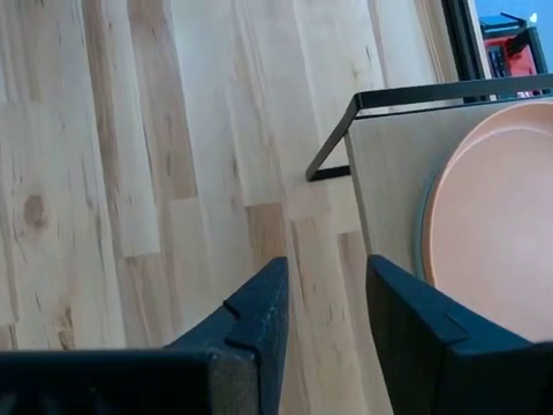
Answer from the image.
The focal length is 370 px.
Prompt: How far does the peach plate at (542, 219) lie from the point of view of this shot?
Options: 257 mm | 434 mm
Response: 257 mm

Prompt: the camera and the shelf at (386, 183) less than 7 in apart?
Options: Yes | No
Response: No

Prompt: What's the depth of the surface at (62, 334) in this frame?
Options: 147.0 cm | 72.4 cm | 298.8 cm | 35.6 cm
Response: 35.6 cm

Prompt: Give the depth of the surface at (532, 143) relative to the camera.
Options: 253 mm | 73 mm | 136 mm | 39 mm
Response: 253 mm

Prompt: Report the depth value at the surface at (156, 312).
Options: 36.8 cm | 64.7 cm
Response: 36.8 cm

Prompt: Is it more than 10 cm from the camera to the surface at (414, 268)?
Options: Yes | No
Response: Yes

